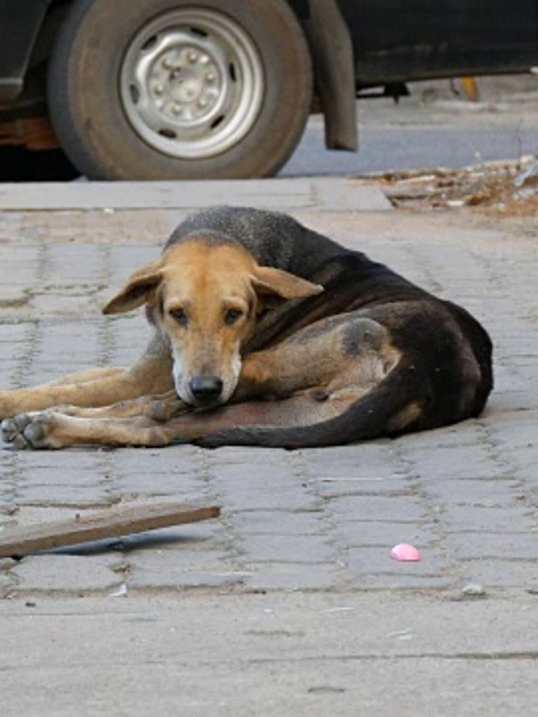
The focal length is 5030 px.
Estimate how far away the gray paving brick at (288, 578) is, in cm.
1081.2
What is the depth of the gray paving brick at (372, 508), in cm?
1215.6
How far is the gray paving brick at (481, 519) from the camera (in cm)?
1190.6
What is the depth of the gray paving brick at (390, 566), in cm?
1107.8
